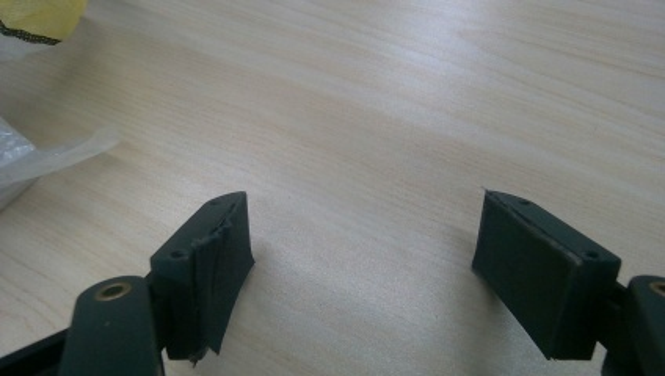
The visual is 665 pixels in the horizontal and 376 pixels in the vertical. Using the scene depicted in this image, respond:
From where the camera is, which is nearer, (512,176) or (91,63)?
(512,176)

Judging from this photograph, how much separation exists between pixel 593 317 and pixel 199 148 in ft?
0.421

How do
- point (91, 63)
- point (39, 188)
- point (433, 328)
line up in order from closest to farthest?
point (433, 328) < point (39, 188) < point (91, 63)

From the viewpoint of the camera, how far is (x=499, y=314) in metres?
0.105

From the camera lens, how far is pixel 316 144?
13.3 cm

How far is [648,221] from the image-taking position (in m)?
0.119

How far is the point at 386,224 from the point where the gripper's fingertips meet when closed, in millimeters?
12

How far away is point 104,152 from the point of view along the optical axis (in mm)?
132

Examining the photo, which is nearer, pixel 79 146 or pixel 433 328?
pixel 433 328

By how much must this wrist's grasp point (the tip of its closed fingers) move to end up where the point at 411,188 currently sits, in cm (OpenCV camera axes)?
(2.1, -0.6, 1.4)

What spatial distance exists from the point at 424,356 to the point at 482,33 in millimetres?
149

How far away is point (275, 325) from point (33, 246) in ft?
0.287

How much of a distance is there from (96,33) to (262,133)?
11.1 cm

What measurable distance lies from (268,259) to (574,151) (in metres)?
0.125

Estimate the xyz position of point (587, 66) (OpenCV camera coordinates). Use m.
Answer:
(0.118, -0.056, 0.156)

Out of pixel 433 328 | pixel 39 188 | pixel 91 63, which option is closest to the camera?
pixel 433 328

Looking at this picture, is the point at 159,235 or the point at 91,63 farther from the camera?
the point at 91,63

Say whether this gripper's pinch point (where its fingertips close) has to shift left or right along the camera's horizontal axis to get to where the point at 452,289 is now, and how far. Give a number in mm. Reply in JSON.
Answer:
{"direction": "right", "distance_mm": 30}

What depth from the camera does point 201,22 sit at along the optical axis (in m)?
0.171

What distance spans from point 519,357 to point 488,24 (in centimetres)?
15.1

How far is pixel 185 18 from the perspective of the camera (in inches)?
6.79

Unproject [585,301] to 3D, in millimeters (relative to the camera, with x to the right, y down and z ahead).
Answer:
(48, 21, 64)

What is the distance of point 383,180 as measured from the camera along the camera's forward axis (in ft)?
0.418

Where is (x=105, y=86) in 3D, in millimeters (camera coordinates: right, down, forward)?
(-100, -45, 149)

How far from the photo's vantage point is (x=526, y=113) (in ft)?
0.468

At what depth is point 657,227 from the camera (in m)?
0.118

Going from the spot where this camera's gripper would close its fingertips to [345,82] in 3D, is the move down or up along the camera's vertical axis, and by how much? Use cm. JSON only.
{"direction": "up", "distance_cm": 5.3}
